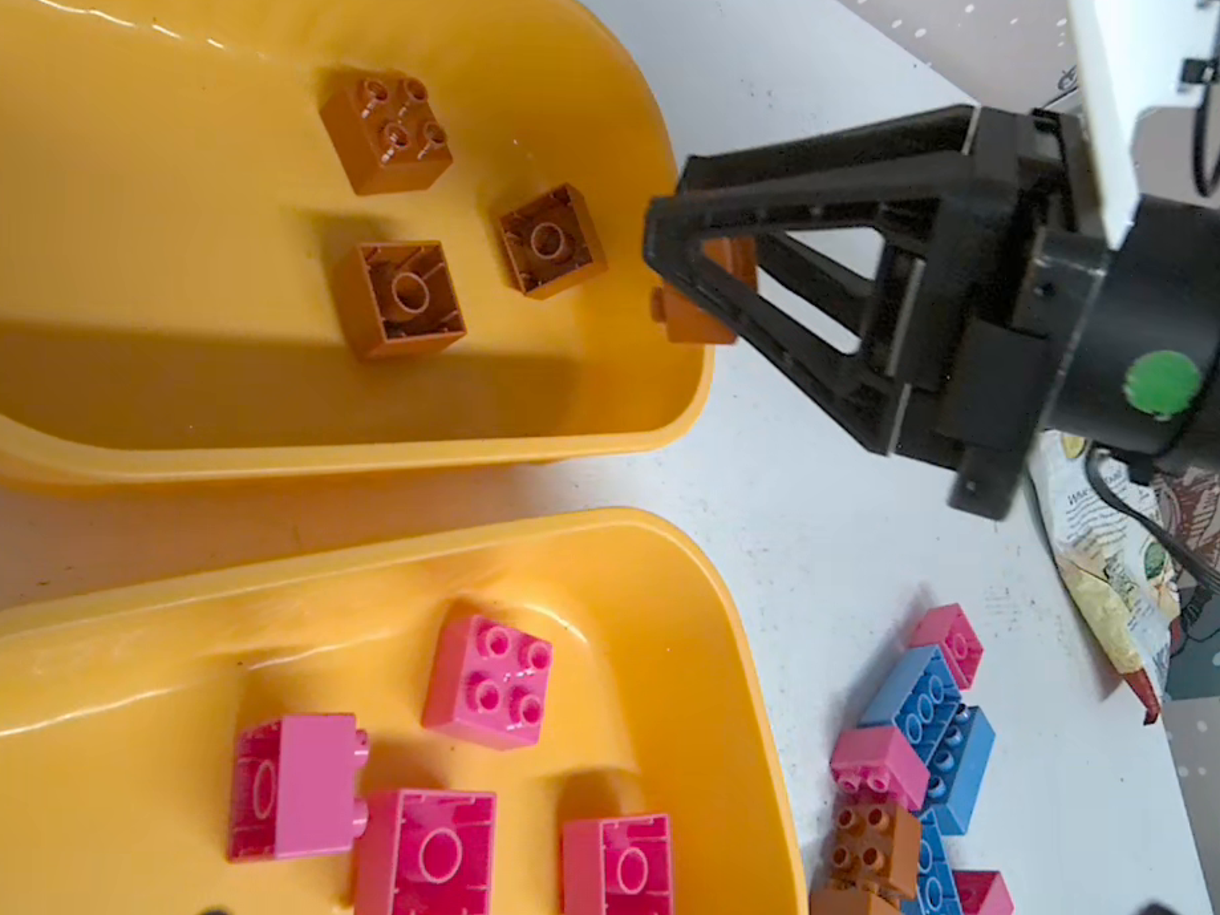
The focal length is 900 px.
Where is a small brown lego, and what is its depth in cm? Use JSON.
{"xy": [379, 117], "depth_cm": 30.7}
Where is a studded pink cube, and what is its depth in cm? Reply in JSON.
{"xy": [493, 665], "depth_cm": 28.1}
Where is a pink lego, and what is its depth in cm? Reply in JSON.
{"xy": [299, 760], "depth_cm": 22.1}
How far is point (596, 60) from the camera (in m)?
0.341
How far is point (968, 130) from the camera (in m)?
0.218
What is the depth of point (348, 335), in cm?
29.7
